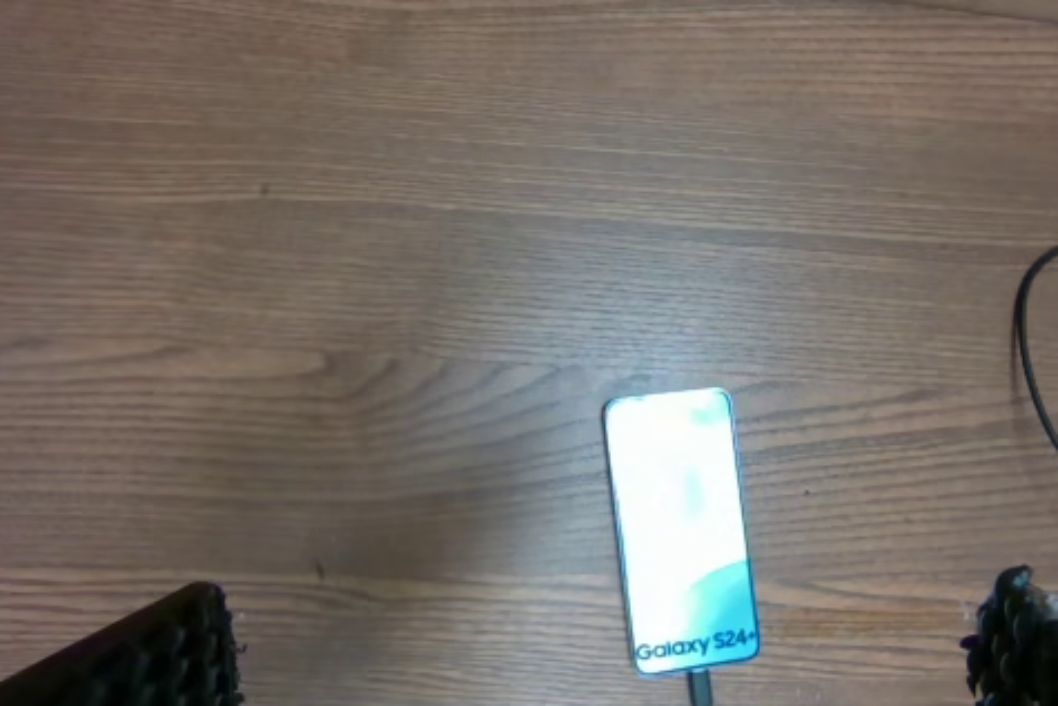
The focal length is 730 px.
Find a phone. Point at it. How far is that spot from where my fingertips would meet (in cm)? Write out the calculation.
Where the fingertips would meet: at (576, 625), depth ≈ 9.5 cm
Phone: at (673, 444), depth ≈ 42.1 cm
Ahead = object depth - fingertip depth = 42.1 - 9.5 = 32.6 cm
Right of the fingertips ≈ 5.3 cm
Down from the fingertips ≈ 1.0 cm
Straight-line distance = √(ahead² + right² + down²) = √(32.6² + 5.3² + 1.0²) = 33.0 cm
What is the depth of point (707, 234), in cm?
44.4
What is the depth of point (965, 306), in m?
0.463
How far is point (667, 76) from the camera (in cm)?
45.0
